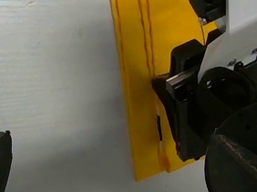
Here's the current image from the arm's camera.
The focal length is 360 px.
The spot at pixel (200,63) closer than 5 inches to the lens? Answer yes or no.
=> no
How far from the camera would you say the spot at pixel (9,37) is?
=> 11.0 inches
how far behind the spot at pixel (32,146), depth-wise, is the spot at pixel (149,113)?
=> 2.5 inches
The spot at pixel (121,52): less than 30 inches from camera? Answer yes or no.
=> yes
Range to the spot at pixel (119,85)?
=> 13.5 inches
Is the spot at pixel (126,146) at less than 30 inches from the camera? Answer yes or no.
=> yes
